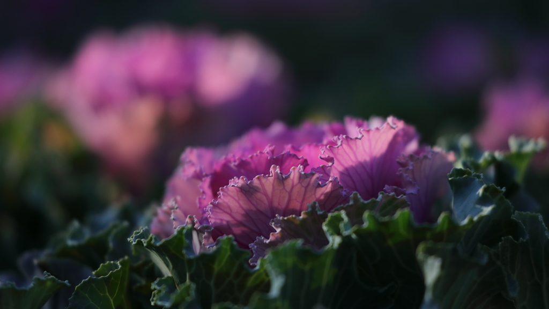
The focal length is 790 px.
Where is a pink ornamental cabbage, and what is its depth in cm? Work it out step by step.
Position in the image: (294, 181)
Opposite edges: (164, 198), (452, 154)
Size in pixels = √((452 − 164)² + (198 − 154)²) = 291 px
Real size ≈ 13.7 cm
Depth = focal length × real size ÷ size in pixels = 790 × 13.7 ÷ 291 = 37.2 cm
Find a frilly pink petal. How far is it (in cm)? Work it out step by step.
Position in the image: (269, 202)
Opposite edges: (210, 220), (338, 182)
Size in pixels = √((338 − 210)² + (220 − 182)²) = 134 px
Real size ≈ 6.0 cm
Depth = focal length × real size ÷ size in pixels = 790 × 6.0 ÷ 134 = 35.4 cm
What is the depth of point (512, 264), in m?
0.363
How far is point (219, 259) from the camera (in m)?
0.347
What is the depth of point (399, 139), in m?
0.379
